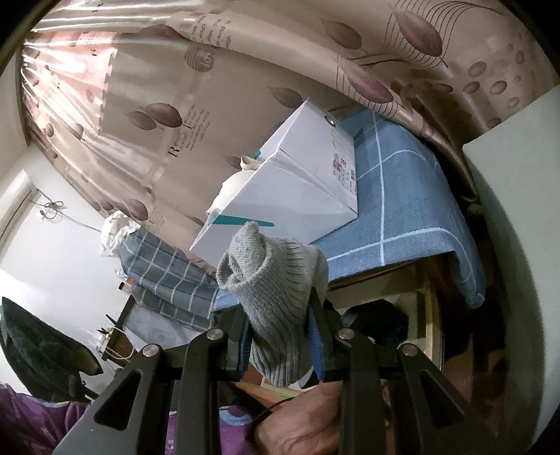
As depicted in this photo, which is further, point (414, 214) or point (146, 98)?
point (146, 98)

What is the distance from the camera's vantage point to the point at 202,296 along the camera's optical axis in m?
1.09

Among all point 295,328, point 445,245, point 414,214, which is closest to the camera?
point 295,328

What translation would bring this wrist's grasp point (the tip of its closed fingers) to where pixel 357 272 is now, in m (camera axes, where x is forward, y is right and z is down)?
(0.051, 0.068, -0.006)

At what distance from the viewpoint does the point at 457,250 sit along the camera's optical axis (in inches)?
4.96

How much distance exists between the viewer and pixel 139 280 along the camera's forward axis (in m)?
1.05

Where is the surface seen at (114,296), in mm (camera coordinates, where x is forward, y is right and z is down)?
(1263, -1269, 449)

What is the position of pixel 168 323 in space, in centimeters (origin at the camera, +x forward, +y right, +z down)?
(110.3, -66.3, 51.4)

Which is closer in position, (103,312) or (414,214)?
(414,214)

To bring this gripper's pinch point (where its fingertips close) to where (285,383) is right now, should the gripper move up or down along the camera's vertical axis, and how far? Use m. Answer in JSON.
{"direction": "down", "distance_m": 0.045}

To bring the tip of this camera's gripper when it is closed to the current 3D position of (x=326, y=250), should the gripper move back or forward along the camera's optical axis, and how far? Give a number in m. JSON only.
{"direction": "forward", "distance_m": 0.109}

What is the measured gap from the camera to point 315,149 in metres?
0.24

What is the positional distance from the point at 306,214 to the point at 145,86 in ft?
2.03

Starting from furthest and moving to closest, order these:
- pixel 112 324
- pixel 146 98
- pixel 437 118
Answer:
1. pixel 112 324
2. pixel 146 98
3. pixel 437 118

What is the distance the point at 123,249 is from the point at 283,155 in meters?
1.41

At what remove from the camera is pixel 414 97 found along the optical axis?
309mm

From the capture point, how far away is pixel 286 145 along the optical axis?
204mm

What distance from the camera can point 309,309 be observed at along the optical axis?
100 mm

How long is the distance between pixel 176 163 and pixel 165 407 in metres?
0.80

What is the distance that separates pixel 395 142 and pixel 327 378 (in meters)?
0.28

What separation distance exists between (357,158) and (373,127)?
0.08 metres

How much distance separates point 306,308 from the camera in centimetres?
10.4

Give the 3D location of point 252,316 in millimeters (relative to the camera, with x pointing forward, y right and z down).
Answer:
(94, -12, 36)

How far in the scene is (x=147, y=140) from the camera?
0.61 meters

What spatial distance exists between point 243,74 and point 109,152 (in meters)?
0.67

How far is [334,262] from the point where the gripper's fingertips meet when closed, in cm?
9.9

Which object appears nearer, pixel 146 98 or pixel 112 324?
pixel 146 98
